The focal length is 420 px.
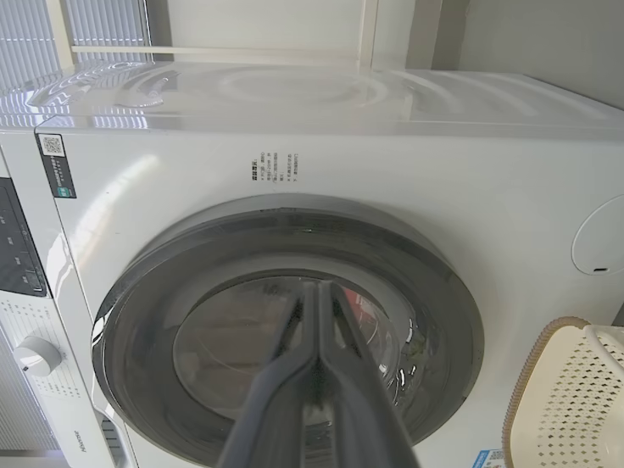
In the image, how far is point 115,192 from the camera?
39.7 cm

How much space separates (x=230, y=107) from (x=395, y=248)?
0.227m

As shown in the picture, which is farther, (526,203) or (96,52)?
(96,52)

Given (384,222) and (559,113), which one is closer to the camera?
(384,222)

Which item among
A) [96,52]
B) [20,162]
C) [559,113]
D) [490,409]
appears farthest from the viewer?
[96,52]

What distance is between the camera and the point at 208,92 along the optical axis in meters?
0.481

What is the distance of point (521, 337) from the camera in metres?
0.538

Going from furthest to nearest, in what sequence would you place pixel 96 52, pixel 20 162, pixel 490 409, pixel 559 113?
pixel 96 52
pixel 490 409
pixel 559 113
pixel 20 162

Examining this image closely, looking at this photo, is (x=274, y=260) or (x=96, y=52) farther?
(x=96, y=52)

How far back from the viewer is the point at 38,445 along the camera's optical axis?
1.707 metres

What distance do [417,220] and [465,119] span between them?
11.6cm

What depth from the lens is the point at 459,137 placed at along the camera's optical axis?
38.7 cm

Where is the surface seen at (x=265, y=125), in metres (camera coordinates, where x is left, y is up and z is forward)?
(0.044, 0.102, 0.387)

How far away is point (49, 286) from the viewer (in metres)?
0.464

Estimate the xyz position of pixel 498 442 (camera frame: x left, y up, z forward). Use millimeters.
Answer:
(-303, -338, 670)

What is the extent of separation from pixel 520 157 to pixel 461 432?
457 mm

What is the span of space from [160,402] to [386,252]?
1.170ft

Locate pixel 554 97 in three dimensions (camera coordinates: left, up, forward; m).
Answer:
(-0.309, 0.175, 0.522)

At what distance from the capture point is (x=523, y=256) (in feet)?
1.529

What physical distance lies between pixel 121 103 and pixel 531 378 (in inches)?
24.15

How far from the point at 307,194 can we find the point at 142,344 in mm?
258

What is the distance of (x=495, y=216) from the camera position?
1.427 feet

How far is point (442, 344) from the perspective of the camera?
47.8cm
